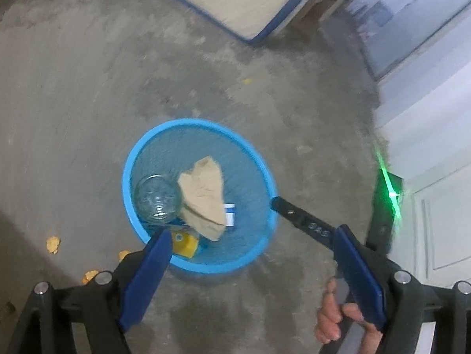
- can see the crumpled tan paper: yep
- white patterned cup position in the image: not visible
- pixel of the small blue-and-white carton: x=230, y=217
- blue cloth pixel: blue cloth not found
